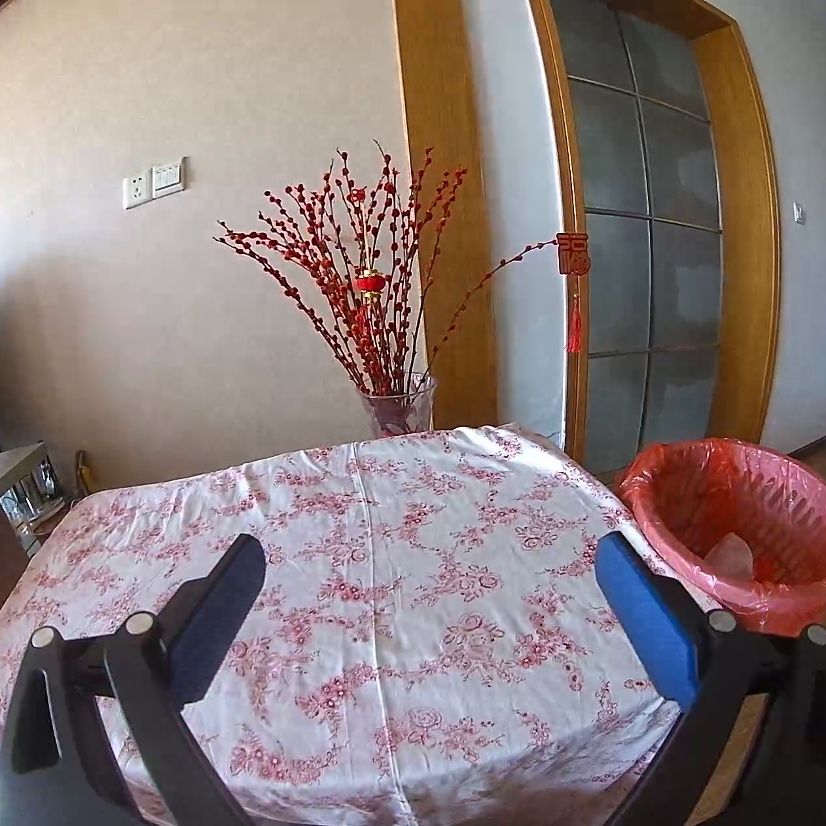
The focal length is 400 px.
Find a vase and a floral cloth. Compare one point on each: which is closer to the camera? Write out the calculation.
Vase: pixel (392, 415), depth ≈ 65.8 cm
Floral cloth: pixel (428, 663), depth ≈ 23.3 cm
Depths: 23.3 < 65.8
Closer to the camera: floral cloth
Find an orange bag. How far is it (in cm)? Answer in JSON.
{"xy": [694, 491], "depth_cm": 44.4}
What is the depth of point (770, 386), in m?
1.199
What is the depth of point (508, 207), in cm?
82.4
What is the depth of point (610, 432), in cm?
149.3
